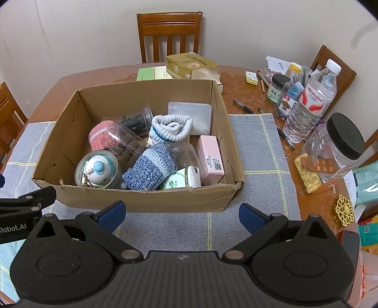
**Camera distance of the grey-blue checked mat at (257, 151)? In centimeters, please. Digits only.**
32.3

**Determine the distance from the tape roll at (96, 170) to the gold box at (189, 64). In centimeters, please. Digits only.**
30.9

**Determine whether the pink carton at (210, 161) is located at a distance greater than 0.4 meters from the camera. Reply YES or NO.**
NO.

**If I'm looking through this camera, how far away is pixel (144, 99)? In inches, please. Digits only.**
12.4

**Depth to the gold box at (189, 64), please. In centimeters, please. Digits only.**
36.9

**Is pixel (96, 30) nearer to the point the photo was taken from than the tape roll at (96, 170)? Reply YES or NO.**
NO.

